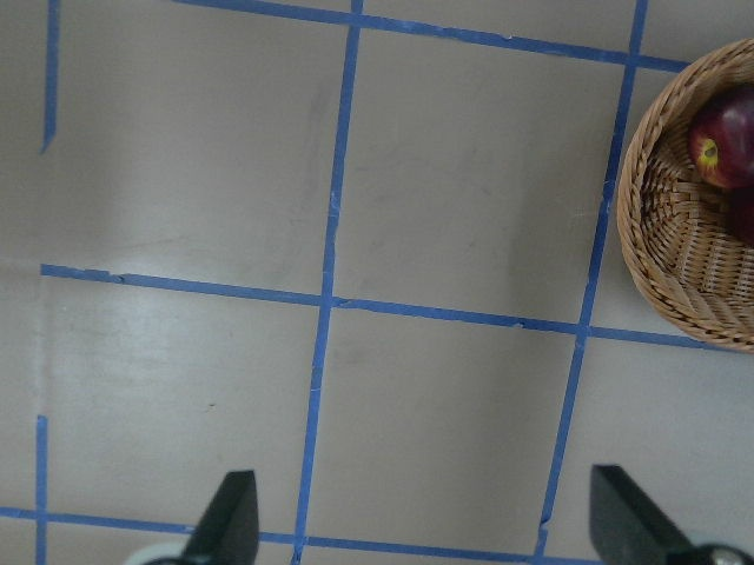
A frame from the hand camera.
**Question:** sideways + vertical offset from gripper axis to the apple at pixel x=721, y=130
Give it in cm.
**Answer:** right 24.8 cm and up 14.5 cm

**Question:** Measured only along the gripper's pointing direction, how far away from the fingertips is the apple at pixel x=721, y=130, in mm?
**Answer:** 274 mm

